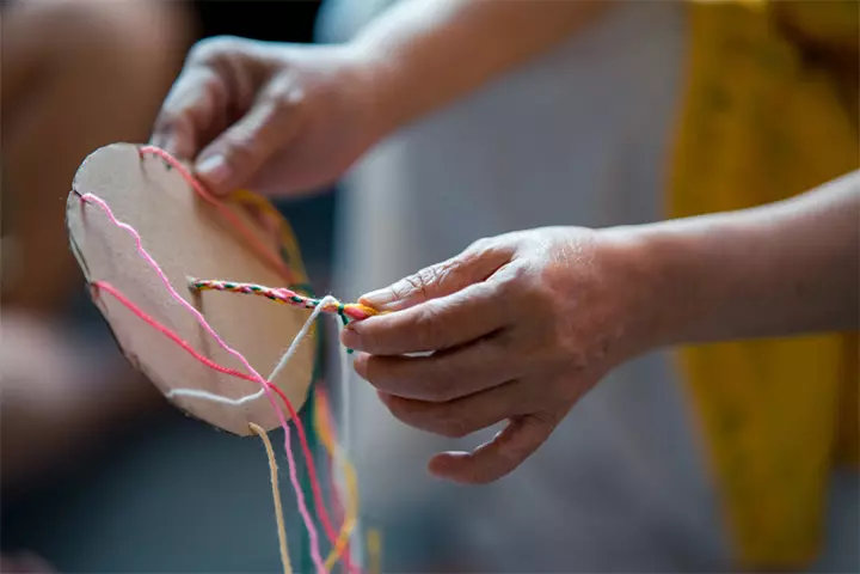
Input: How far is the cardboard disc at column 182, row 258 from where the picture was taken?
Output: Maybe 45.7 centimetres.
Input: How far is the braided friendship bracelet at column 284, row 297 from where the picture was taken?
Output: Maybe 44.1 centimetres.
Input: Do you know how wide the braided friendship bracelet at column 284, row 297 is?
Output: About 0.5 centimetres across.
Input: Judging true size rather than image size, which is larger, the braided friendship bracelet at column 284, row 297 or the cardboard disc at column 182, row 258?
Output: I'd go with the cardboard disc.
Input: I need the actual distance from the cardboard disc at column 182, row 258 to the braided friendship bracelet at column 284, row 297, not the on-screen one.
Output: ~4.4 centimetres
